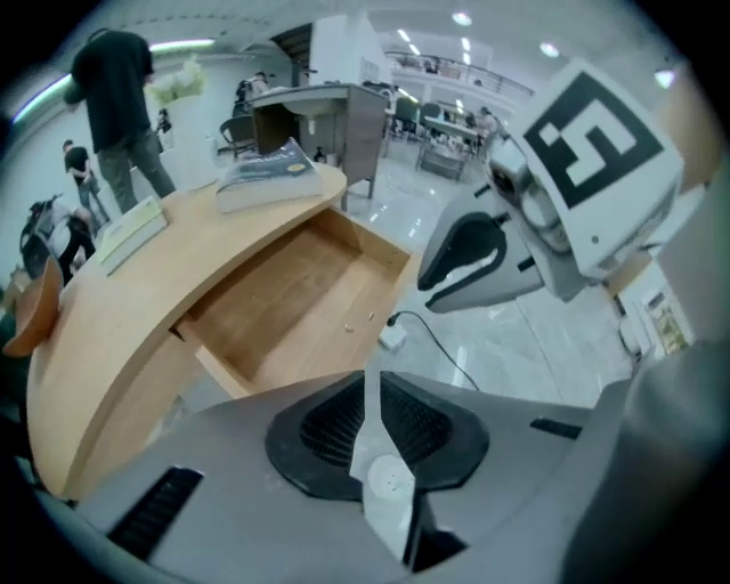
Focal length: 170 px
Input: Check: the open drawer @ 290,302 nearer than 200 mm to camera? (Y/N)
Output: N
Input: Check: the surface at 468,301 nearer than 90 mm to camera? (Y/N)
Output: N
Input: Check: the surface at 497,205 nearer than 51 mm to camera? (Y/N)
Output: N
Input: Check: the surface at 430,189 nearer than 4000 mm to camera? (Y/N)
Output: Y
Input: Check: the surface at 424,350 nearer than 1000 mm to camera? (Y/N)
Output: Y
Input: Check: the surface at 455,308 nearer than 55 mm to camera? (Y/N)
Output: N
